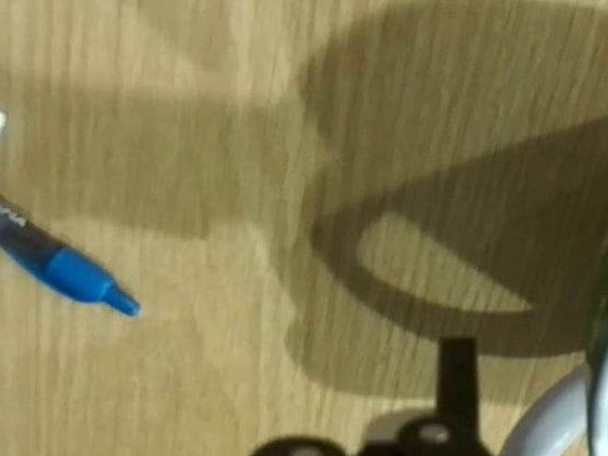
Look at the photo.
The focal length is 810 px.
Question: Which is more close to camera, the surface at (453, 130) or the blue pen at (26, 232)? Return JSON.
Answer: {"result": "surface at (453, 130)"}

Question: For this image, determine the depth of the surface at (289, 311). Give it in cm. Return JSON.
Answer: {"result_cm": 25.3}

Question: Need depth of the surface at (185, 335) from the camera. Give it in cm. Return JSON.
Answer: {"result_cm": 26.6}

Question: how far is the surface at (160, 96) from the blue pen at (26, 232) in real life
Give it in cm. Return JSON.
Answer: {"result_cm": 6.0}

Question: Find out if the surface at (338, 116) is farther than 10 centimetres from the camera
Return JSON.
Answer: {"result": true}

